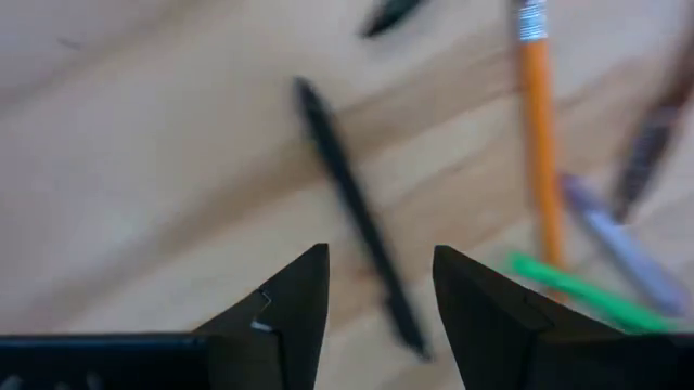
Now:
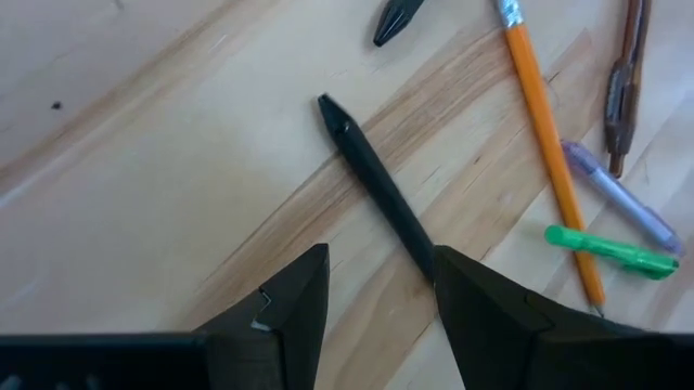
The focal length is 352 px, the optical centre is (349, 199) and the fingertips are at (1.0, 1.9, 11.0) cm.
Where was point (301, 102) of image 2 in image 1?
[275, 79]
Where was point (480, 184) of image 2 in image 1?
[455, 195]
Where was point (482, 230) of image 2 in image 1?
[446, 239]
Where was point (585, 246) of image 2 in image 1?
[553, 282]
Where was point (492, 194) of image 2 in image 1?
[465, 207]
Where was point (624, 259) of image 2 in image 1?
[597, 306]
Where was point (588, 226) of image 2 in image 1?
[572, 265]
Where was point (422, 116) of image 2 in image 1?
[407, 115]
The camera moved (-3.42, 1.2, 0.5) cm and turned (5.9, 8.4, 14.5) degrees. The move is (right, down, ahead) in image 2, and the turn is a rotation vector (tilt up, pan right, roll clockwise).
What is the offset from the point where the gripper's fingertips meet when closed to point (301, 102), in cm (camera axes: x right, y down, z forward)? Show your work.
Same point in image 1: (275, 79)
Lens distortion: small
Corrected for the turn = (275, 79) rotated by (-5.9, -8.4, -14.5) degrees = (198, 142)
Shift in x = 198 − 301 = -103 px
Pixels from centre = 198 − 349 = -151 px
Depth = (focal length × move right − pixels from centre × move ahead) ÷ shift = (352 × (-3.42) − (-151) × 0.5) ÷ (-103) = (-1203.84 − (-75.5)) ÷ (-103) = -1128.34 ÷ (-103) = 11.0 cm
Right of the camera = (x − centre x) × depth ÷ focal length = (301 − 349) × 11.0 ÷ 352 = -1.5 cm
Down from the camera = (y − centre y) × depth ÷ focal length = (102 − 199) × 11.0 ÷ 352 = -3.0 cm
From the fingertips = (right, down, depth) − fingertips = (-1.5, -3.0, 11.0) − (1.0, 1.9, 11.0) = (-2.5, -4.9, 0.0) cm
Between the fingers? no
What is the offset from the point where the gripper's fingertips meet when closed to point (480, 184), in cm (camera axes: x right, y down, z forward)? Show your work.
Same point in image 1: (455, 195)
Lens distortion: small
Corrected for the turn = (455, 195) rotated by (-5.9, -8.4, -14.5) degrees = (402, 211)
Shift in x = 402 − 480 = -78 px
Pixels from centre = 402 − 349 = 53 px
Depth = (focal length × move right − pixels from centre × move ahead) ÷ shift = (352 × (-3.42) − 53 × 0.5) ÷ (-78) = (-1203.84 − 26.5) ÷ (-78) = -1230.34 ÷ (-78) = 15.8 cm
Right of the camera = (x − centre x) × depth ÷ focal length = (480 − 349) × 15.8 ÷ 352 = 5.9 cm
Down from the camera = (y − centre y) × depth ÷ focal length = (184 − 199) × 15.8 ÷ 352 = -0.7 cm
From the fingertips = (right, down, depth) − fingertips = (5.9, -0.7, 15.8) − (1.0, 1.9, 11.0) = (4.9, -2.6, 4.8) cm
Between the fingers? no
